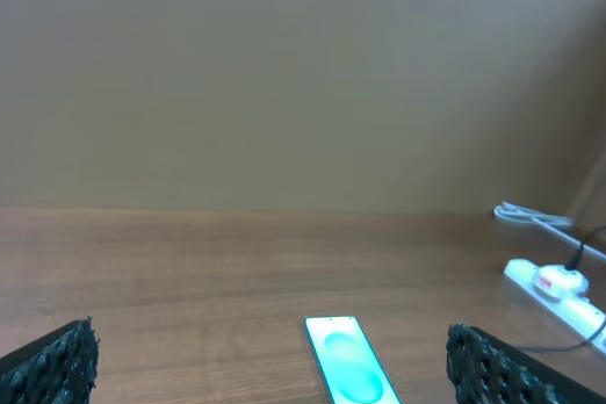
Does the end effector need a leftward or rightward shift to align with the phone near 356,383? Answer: right
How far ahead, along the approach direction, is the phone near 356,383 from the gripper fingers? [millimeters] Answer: 198 millimeters
